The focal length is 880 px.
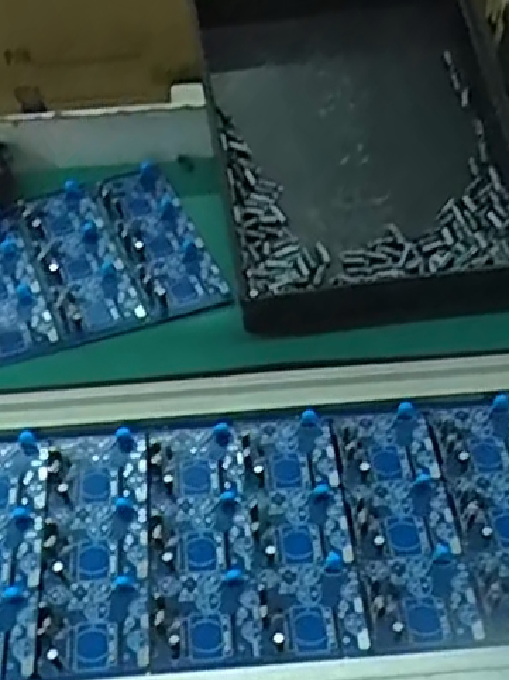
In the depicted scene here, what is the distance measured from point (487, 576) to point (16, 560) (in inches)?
8.50

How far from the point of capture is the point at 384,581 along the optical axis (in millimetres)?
387

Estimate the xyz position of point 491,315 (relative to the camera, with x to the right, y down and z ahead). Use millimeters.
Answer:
(126, -13, 476)

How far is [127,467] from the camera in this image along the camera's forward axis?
0.435 m

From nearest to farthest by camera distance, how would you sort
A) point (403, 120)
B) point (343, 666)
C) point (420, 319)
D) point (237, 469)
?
point (343, 666) → point (237, 469) → point (420, 319) → point (403, 120)

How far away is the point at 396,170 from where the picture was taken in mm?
544

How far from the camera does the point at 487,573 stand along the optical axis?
0.394 metres

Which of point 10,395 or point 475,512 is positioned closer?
point 475,512

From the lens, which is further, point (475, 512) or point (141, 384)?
point (141, 384)

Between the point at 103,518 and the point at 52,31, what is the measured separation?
0.464 metres

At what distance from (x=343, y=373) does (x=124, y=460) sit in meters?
0.122

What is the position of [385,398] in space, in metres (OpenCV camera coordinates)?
(0.069, 0.031, 0.463)

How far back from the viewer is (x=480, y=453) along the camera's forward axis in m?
0.443

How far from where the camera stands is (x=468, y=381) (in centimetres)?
47.0

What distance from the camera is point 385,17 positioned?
59.9 centimetres

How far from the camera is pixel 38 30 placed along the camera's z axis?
72.4 centimetres

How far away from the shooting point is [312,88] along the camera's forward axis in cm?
56.8

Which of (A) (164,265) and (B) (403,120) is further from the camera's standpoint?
(B) (403,120)

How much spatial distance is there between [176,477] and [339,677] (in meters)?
0.129

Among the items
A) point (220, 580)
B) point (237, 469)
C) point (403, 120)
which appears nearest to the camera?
point (220, 580)

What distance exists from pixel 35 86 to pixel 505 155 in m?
0.422

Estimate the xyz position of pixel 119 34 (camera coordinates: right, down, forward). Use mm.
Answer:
(-110, -246, 743)

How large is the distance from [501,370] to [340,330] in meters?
0.087
